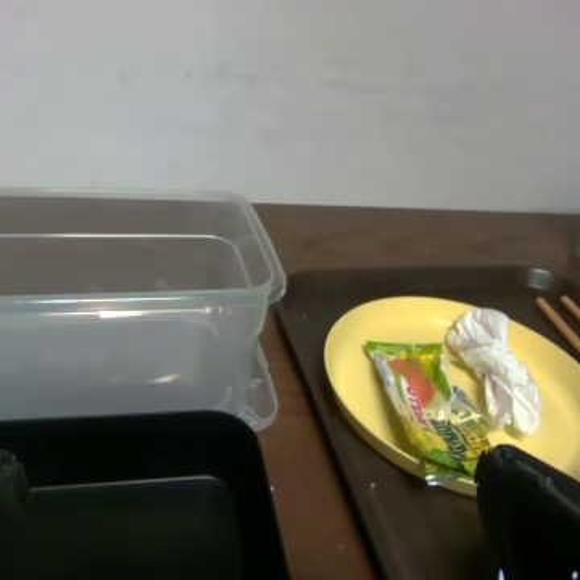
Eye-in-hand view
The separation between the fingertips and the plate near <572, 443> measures 0.307 meters.
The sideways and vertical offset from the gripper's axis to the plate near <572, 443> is 0.200 meters to the right and 0.153 meters down.
